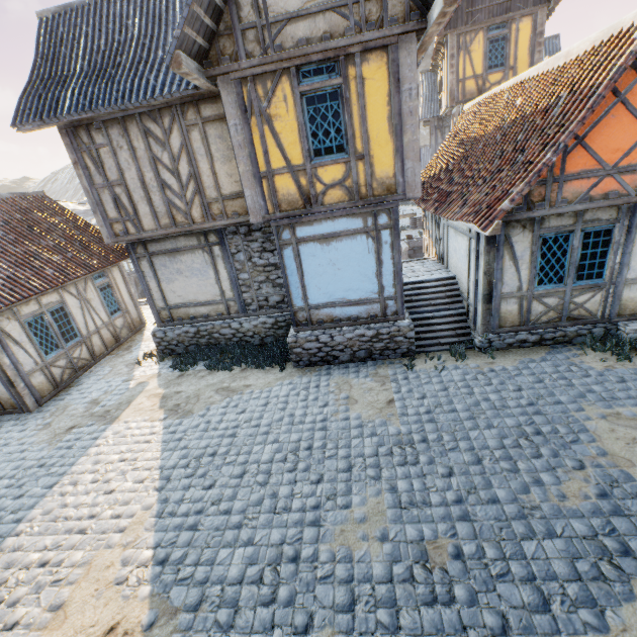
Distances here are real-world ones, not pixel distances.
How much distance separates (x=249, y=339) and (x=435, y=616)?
836 centimetres

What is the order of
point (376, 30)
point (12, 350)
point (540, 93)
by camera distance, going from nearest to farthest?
1. point (376, 30)
2. point (540, 93)
3. point (12, 350)

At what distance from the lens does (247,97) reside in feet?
22.5

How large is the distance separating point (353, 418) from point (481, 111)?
1044 centimetres

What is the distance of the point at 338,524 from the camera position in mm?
4882

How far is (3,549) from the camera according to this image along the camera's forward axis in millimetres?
5415

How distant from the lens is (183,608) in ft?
13.8

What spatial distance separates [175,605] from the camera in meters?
4.26

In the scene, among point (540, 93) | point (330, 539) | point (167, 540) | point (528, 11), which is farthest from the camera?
point (528, 11)

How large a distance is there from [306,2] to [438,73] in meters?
18.3

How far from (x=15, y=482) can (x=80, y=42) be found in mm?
10678

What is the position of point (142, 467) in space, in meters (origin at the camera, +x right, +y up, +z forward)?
(-3.59, -3.04, 6.60)

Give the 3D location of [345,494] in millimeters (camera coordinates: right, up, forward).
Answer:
(439, -2893, 5303)

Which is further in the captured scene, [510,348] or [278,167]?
[510,348]

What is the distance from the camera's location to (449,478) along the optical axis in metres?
5.27

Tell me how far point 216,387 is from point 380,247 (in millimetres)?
5715

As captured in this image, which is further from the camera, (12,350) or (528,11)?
(528,11)

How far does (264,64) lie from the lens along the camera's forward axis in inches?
256

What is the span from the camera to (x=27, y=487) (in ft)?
21.7

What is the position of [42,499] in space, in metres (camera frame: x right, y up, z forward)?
(-5.31, -3.50, 6.25)

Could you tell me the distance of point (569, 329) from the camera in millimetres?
8019

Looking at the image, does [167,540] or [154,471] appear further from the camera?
[154,471]

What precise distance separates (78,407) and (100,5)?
10.8 metres
